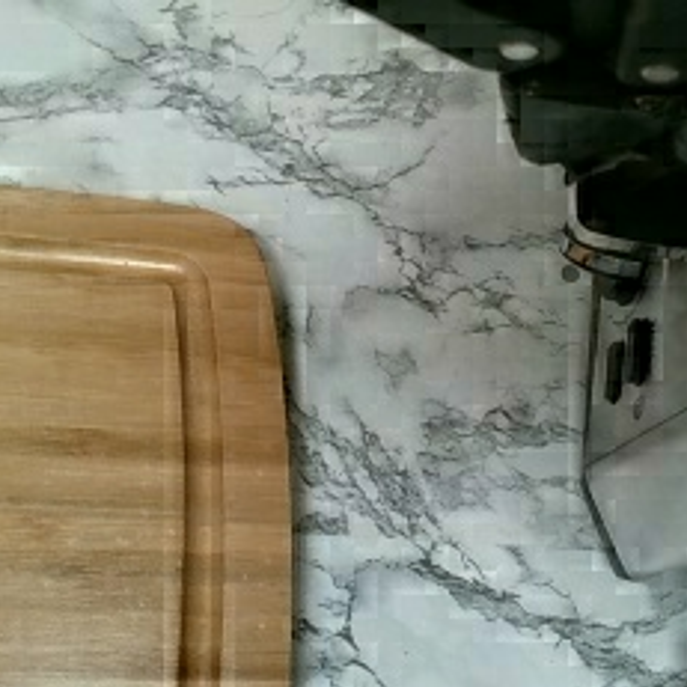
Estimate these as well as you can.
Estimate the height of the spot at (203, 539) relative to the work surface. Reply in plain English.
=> It's 1.7 centimetres up.
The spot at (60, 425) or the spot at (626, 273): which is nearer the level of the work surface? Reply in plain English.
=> The spot at (60, 425) is lower.
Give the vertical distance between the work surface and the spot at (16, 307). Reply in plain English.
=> Its height is 1.9 centimetres.
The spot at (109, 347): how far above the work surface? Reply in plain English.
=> It's 1.9 centimetres up.
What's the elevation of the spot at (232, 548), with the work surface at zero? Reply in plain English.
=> It's 1.8 centimetres up.
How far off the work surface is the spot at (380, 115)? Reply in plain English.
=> It's 0.0 centimetres up.
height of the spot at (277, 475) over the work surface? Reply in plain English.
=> It's 1.8 centimetres up.
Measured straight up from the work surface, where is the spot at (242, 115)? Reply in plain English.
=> Its height is 0.0 centimetres.
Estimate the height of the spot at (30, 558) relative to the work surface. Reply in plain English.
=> It's 1.9 centimetres up.
